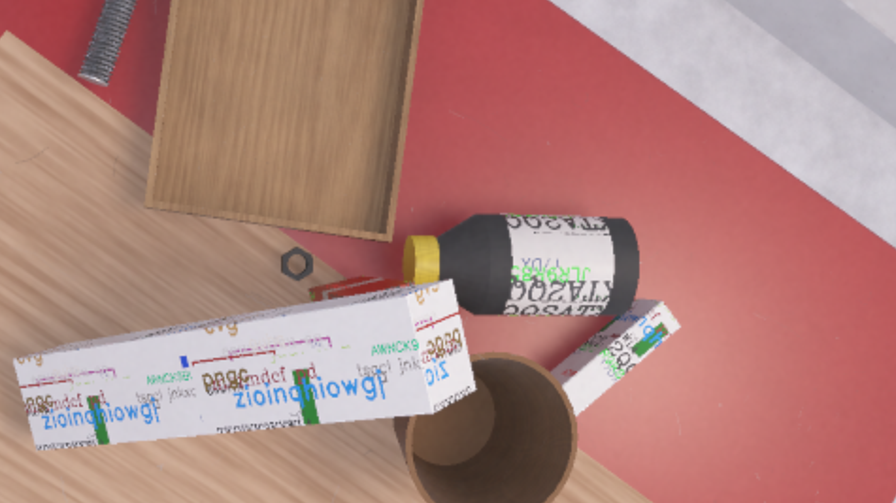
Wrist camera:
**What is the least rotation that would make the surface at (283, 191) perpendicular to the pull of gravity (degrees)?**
Around 0 deg

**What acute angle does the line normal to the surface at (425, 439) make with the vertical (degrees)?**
Around 0 deg

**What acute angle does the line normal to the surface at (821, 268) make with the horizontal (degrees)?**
Around 90 deg

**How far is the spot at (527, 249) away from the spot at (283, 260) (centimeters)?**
Around 13 cm

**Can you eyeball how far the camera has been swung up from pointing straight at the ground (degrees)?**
Around 15 deg

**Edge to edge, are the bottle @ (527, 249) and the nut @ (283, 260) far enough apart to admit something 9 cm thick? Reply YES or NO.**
NO

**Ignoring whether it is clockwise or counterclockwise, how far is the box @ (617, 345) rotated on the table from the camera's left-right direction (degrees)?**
Around 38 deg

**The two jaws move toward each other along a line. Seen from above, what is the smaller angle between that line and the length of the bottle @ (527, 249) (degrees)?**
Around 1 deg

